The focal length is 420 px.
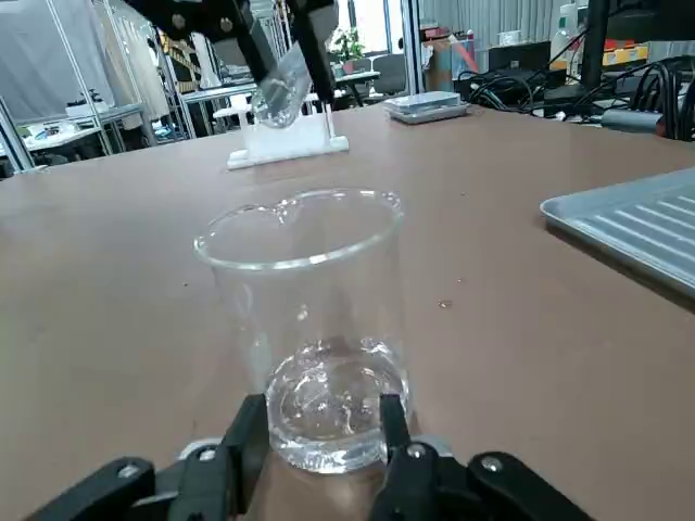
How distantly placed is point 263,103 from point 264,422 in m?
0.241

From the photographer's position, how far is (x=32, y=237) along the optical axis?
55.9 cm

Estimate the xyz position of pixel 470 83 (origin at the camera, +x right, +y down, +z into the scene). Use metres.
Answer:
(0.306, -0.450, 1.050)

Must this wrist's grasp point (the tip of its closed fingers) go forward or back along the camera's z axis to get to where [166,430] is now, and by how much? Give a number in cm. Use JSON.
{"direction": "forward", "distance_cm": 4.9}

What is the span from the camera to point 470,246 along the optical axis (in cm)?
33.7

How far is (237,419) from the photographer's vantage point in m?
0.129

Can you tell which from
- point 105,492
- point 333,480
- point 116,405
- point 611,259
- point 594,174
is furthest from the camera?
point 594,174

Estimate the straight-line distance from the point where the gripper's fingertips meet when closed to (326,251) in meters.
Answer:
0.061

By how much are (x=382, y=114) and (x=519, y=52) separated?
0.390m

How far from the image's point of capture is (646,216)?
0.330 meters

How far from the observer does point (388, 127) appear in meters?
0.906

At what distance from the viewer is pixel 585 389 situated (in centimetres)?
18.9

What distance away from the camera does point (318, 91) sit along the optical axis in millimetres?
310

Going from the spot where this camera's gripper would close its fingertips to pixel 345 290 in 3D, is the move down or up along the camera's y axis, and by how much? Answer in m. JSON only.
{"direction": "up", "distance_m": 0.044}

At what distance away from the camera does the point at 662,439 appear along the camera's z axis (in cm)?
16.2

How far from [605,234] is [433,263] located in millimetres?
130

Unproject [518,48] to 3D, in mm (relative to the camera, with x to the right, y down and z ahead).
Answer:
(442, -558, 1087)

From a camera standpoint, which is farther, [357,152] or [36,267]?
[357,152]

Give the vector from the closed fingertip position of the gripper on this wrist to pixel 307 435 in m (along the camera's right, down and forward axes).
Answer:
(-0.008, 0.016, 0.015)

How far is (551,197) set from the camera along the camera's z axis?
40.8 cm

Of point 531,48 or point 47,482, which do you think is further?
point 531,48

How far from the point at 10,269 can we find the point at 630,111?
82.6 centimetres

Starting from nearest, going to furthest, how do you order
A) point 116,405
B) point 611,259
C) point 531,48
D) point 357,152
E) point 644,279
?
point 116,405
point 644,279
point 611,259
point 357,152
point 531,48

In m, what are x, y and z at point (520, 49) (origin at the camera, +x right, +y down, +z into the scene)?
(0.446, -0.554, 1.084)

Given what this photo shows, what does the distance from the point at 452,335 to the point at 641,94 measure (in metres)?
0.587
